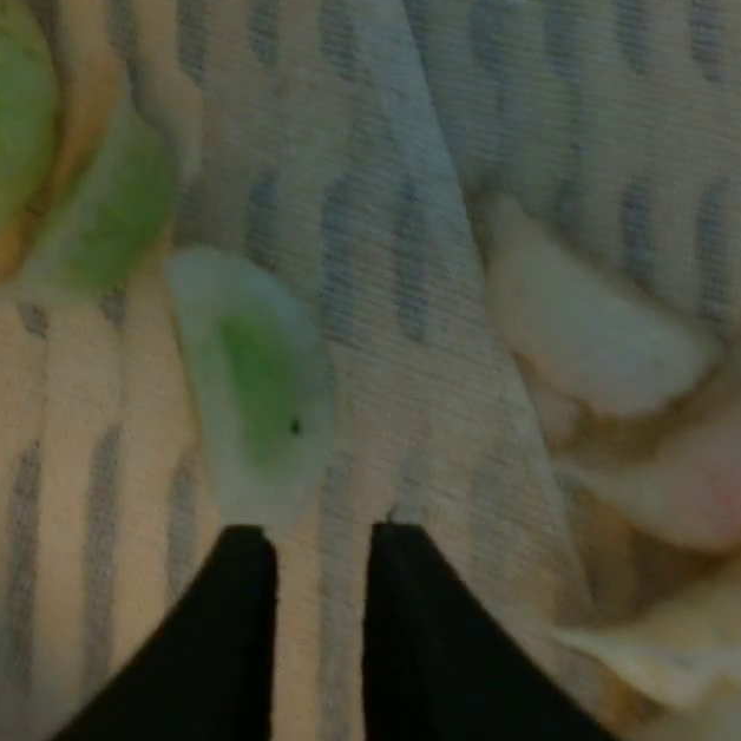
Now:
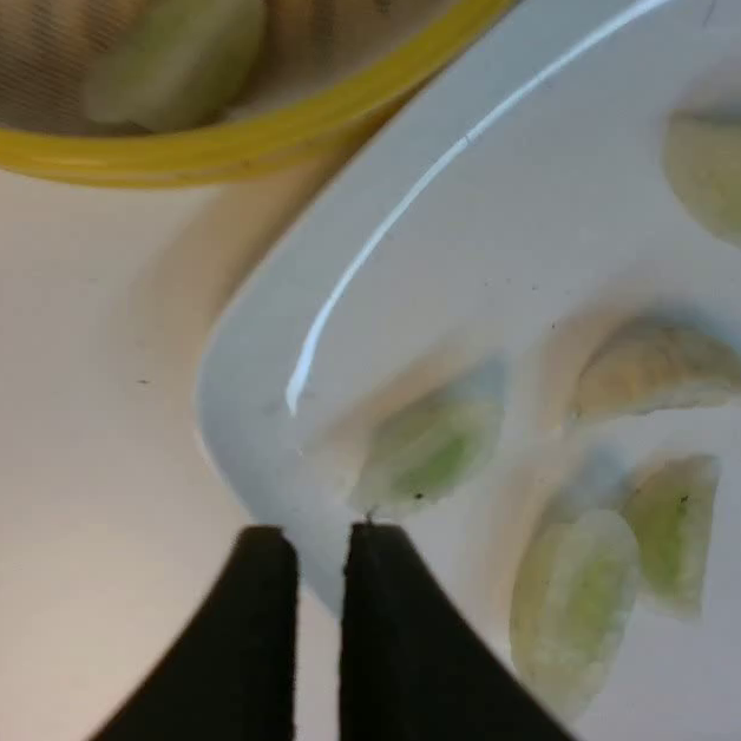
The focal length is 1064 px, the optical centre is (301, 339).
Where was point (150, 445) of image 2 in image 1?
out of view
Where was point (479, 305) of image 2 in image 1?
out of view
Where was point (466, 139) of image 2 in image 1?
out of view
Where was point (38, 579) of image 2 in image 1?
out of view
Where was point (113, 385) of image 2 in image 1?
out of view
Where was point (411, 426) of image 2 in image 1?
out of view
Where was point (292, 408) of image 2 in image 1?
out of view
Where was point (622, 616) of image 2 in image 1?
out of view
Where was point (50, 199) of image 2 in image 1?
out of view
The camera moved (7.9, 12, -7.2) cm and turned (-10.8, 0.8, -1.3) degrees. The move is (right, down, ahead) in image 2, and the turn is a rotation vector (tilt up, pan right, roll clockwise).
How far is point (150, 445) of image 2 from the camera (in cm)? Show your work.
Same point in image 1: out of view, so can't triangulate
Estimated depth ≈ 30.9 cm
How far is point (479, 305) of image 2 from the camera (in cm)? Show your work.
Same point in image 1: out of view, so can't triangulate
Estimated depth ≈ 30.3 cm
